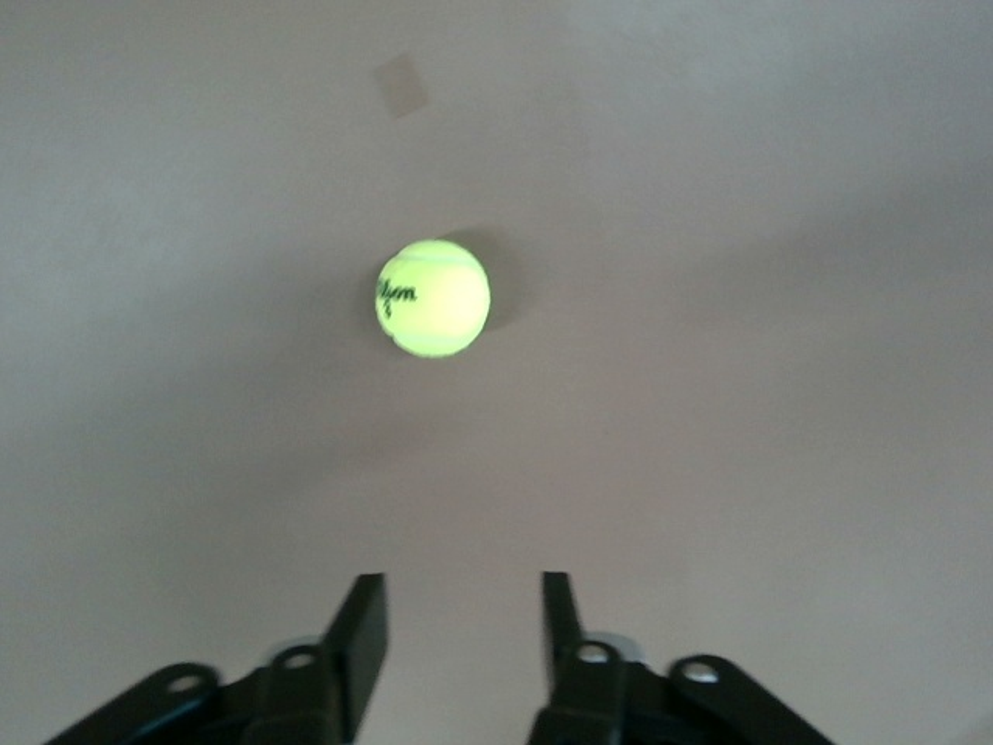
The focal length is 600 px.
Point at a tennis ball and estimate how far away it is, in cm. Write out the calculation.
Location: (432, 291)
Endpoints: (432, 241), (432, 357)
Size in the image = 357 − 241 = 116 px
Actual size ≈ 6.7 cm
Depth = focal length × actual size ÷ size in the image = 600 × 6.7 ÷ 116 = 34.7 cm
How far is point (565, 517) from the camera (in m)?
0.459
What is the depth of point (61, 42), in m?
0.335
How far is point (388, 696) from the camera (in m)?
0.516
